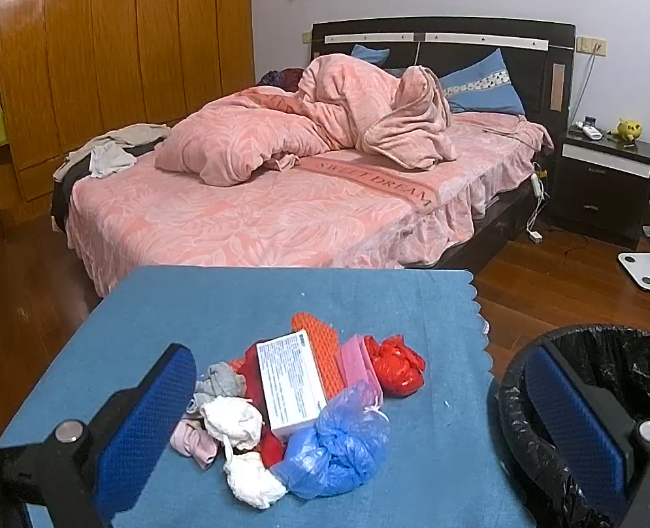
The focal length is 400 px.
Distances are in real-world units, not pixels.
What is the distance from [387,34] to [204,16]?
1.724 meters

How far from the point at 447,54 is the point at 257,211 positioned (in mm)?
1830

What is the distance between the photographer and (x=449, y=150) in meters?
1.286

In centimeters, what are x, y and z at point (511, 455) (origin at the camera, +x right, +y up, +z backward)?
(17.8, -19.2, -33.3)

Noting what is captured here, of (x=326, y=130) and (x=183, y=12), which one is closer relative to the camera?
(x=326, y=130)

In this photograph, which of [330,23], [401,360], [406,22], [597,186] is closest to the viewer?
[401,360]

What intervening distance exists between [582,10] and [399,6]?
122.5cm

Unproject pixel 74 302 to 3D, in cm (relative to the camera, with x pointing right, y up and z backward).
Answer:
(-118.6, -19.7, -162.9)

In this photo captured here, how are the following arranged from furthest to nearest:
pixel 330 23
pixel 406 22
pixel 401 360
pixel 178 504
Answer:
pixel 330 23 → pixel 406 22 → pixel 401 360 → pixel 178 504

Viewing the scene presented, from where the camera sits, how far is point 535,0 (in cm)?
164.1

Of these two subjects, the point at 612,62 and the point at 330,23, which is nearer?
the point at 612,62

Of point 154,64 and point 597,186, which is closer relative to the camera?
point 597,186

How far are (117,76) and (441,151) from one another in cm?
269.0

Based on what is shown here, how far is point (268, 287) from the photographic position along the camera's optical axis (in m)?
0.629

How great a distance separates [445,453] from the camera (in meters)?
0.350

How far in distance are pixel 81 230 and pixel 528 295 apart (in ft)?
5.656

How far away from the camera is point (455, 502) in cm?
30.1

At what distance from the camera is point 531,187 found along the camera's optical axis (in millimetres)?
1613

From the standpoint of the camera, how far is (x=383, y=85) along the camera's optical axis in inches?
54.30

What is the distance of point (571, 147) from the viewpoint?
158.1 centimetres

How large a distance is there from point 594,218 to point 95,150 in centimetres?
235.2

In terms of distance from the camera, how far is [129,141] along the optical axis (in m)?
1.691

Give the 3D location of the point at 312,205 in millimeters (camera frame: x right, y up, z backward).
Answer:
(-32, 148, -1024)
